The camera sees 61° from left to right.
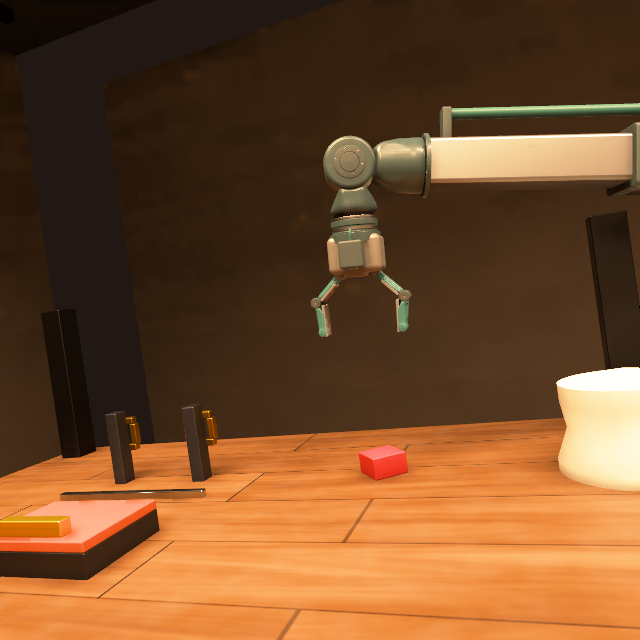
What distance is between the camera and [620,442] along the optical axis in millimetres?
588

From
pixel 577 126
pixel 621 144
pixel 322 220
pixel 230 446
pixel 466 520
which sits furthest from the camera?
pixel 322 220

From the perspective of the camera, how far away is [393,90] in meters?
4.383

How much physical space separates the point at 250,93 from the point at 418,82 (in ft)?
4.867

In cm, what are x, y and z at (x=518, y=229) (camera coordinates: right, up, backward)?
(150.8, 68.8, -413.0)

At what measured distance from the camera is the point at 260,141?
4798 millimetres

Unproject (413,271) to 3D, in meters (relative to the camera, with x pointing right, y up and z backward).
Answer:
(0.759, 0.394, -4.415)

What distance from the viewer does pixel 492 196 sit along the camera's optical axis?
4179 mm

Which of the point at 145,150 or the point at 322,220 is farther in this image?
the point at 145,150

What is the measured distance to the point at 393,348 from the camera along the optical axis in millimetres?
4508

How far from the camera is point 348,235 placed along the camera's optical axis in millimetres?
710

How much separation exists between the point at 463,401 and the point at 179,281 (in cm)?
280.3

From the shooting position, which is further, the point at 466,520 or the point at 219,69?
the point at 219,69

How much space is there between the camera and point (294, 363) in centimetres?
481.5

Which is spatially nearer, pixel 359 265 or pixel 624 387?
pixel 624 387

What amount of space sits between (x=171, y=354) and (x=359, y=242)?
189.00 inches

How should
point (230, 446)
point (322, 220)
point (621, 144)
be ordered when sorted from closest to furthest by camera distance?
point (621, 144)
point (230, 446)
point (322, 220)

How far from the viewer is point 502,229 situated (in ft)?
13.676

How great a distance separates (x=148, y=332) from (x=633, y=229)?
4238 millimetres

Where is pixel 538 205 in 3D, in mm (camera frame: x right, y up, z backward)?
(1637, 858, -4073)

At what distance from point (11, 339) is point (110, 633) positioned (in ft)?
13.586

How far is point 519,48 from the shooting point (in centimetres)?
405.3

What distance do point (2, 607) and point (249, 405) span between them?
4520 millimetres
